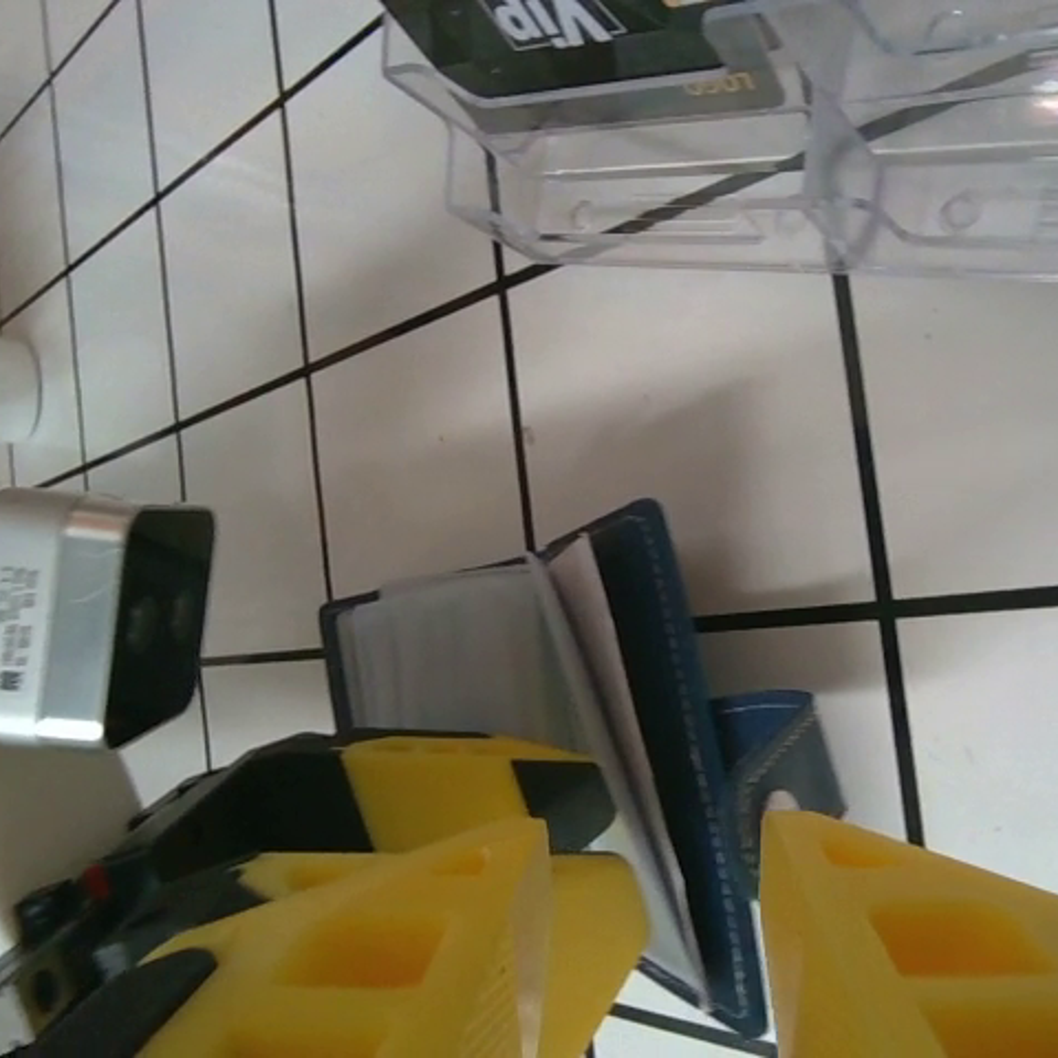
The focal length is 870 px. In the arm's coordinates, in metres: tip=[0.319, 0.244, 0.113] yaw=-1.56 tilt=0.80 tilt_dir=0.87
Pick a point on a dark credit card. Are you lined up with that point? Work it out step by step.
Dark credit card: at (571, 45)
Spot straight below the gripper: (968, 714)
Error right in the image ≈ -0.057 m
Error up in the image ≈ 0.135 m
Image right, in the arm's axes = (cos(yaw), sin(yaw)) = (cos(-1.56), sin(-1.56)) = (0.011, -1.000)
Image up, in the arm's axes = (-sin(yaw), cos(yaw)) = (1.000, 0.011)
Move = error right × image right + error up × image up = -0.057 × (0.011, -1.000) + 0.135 × (1.000, 0.011) = (0.134, 0.058) m
Target = tip + move = (0.319, 0.244) + (0.134, 0.058) = (0.453, 0.302) m
Length of the move = √(0.134² + 0.058²) = 0.146 m
Lined up (within 0.02 m)? 0.146 ≥ 0.02, so no
